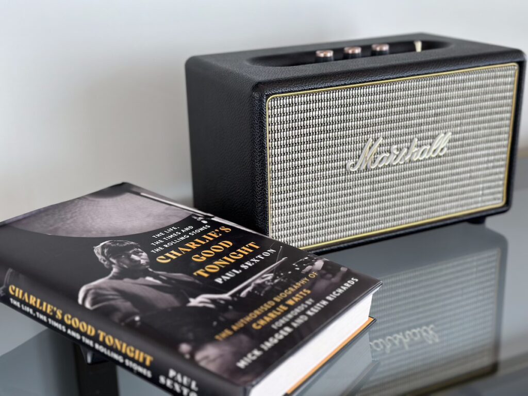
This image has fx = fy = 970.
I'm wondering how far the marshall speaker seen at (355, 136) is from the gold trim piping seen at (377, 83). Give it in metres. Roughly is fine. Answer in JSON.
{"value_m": 0.06}

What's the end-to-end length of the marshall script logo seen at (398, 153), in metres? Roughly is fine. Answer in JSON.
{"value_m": 0.12}

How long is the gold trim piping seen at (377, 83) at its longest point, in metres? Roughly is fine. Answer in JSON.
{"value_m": 0.29}

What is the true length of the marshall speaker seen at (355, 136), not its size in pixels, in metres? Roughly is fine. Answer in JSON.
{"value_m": 0.38}

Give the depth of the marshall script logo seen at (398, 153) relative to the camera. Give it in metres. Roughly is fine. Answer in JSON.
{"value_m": 1.12}

